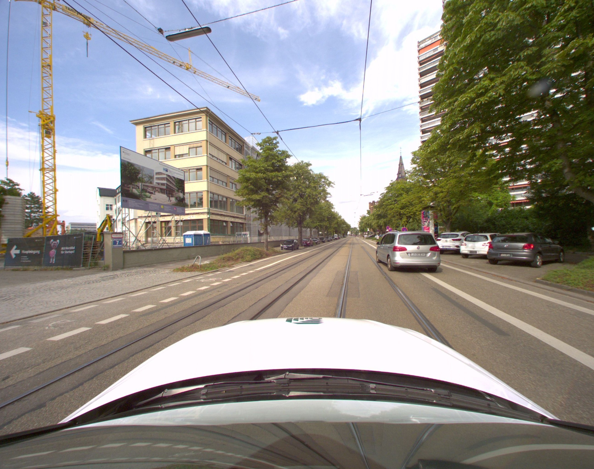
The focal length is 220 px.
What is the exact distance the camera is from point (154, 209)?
14786 millimetres

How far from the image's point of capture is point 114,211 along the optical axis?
77.7 meters

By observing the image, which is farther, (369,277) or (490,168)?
(490,168)

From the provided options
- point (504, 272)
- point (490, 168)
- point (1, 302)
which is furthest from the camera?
point (490, 168)

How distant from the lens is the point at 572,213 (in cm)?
1205

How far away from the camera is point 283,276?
347 inches

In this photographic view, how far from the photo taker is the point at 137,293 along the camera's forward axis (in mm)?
7109

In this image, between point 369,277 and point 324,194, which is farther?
point 324,194

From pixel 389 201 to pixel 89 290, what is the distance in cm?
3907

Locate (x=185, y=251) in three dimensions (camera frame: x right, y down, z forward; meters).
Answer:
(-8.68, 1.38, 16.71)

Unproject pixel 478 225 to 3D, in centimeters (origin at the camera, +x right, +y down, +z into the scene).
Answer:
(1876, -84, 2350)

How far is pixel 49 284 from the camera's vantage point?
331 inches

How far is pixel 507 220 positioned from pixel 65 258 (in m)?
31.2

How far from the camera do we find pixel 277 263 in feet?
44.6

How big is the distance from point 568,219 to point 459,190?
6.94 meters

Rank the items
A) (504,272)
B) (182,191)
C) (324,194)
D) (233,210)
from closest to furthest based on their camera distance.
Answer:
(504,272), (182,191), (324,194), (233,210)

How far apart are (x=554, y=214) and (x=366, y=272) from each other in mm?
13661

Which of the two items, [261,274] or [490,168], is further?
[490,168]

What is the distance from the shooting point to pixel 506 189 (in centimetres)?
3611

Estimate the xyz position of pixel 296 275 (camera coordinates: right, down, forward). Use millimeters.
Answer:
(-177, 1649, 8715)

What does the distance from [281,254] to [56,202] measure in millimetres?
28869

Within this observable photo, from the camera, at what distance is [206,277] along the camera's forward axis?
9.50 meters

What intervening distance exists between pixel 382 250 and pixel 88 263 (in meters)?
15.8
